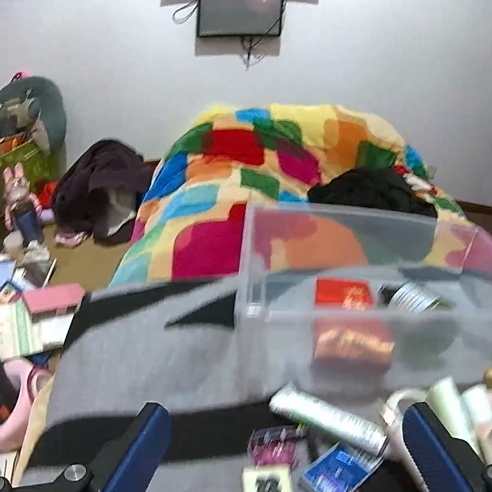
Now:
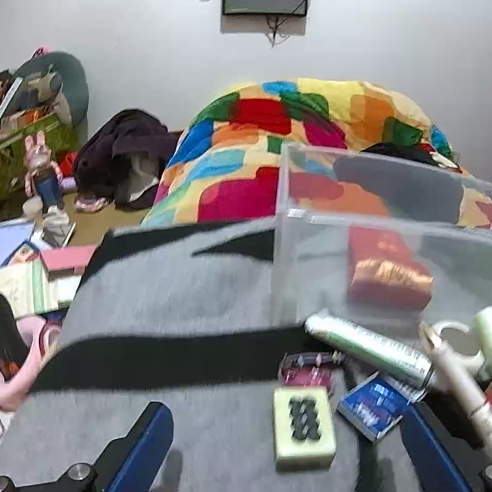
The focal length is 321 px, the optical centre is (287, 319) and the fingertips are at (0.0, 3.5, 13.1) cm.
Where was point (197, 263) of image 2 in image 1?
[171, 335]
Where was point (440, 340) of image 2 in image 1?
[394, 417]
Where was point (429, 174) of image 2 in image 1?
[395, 223]
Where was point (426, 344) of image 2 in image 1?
[381, 420]
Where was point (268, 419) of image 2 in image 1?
out of view
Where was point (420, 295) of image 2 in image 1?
[380, 364]
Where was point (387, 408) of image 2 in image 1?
[344, 479]
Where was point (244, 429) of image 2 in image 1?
out of view
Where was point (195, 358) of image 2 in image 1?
[174, 435]
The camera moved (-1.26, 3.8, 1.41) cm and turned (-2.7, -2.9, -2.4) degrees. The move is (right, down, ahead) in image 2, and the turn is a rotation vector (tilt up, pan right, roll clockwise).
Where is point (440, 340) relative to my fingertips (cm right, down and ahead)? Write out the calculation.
Match in image 1: (394, 417)
Lens distortion: too large to triangulate
Depth ≈ 14.9 cm
Right of the camera ≈ 7.7 cm
Down from the camera ≈ 1.1 cm
From the fingertips = (right, down, depth) − fingertips = (7.7, 1.1, 14.9) − (0.0, 3.5, 13.1) = (7.7, -2.4, 1.8) cm
If I closed now, would that point be between the fingertips? no
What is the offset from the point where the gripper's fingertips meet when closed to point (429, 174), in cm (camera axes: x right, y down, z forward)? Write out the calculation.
Match in image 1: (395, 223)
Lens distortion: too large to triangulate
Depth ≈ 27.1 cm
Right of the camera ≈ 13.9 cm
Down from the camera ≈ -14.3 cm
From the fingertips = (right, down, depth) − fingertips = (13.9, -14.3, 27.1) − (0.0, 3.5, 13.1) = (13.9, -17.8, 14.0) cm
If I closed now, would that point be between the fingertips? no
